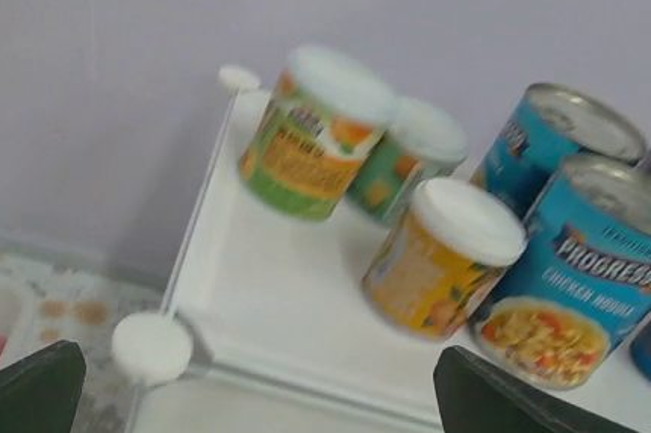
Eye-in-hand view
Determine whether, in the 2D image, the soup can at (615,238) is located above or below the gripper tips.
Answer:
Above.
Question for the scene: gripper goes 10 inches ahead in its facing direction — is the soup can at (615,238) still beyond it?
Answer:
No.
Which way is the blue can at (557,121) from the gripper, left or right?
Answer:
right
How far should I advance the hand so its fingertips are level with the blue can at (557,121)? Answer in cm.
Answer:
23
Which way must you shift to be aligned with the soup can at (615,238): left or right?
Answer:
right
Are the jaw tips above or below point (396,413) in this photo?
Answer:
Above.
